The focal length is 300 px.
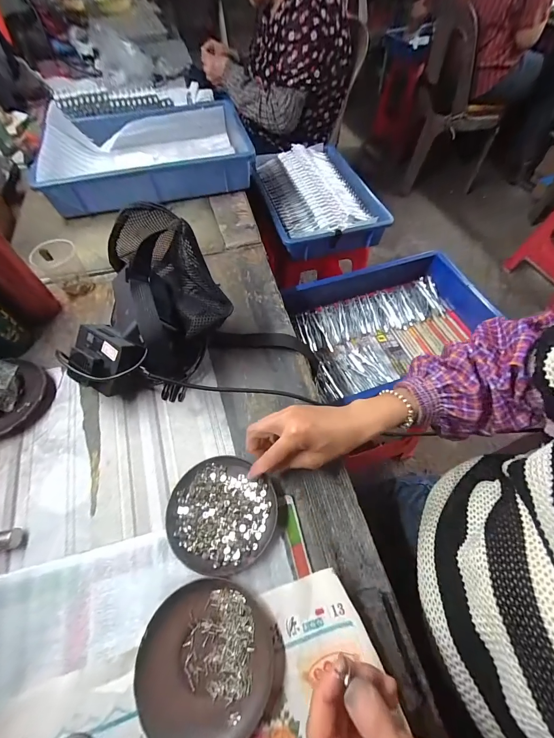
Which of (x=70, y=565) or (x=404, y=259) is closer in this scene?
(x=70, y=565)

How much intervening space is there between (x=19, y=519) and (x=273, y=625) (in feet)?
0.996

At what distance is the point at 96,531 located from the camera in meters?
0.335

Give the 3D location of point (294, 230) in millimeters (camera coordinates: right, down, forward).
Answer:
(46, -351, 762)

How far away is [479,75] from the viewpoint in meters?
1.265

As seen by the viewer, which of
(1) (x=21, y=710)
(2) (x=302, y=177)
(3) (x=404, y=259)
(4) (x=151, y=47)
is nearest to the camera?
(1) (x=21, y=710)

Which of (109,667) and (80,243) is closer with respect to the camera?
(109,667)

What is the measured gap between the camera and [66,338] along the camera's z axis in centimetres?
47.9

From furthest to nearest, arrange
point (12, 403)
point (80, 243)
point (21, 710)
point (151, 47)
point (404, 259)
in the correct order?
point (151, 47)
point (404, 259)
point (80, 243)
point (12, 403)
point (21, 710)

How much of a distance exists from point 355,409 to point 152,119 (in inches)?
30.74

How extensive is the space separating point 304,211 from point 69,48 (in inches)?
41.70

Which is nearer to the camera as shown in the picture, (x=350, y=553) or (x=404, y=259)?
(x=350, y=553)

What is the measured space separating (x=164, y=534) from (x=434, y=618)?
310 millimetres

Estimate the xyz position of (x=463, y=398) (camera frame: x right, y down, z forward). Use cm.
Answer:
(20.7, 3.3, 33.3)

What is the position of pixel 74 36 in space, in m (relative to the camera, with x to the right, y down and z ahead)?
(-0.734, -1.208, 1.090)

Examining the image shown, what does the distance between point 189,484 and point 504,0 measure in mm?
1989

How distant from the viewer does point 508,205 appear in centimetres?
158.7

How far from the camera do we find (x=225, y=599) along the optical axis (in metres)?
0.289

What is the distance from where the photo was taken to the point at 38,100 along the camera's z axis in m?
0.914

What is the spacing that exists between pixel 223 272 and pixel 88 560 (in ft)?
1.477

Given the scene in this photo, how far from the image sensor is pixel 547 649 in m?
0.251

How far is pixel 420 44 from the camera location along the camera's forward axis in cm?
146.5

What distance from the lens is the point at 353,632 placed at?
0.272m
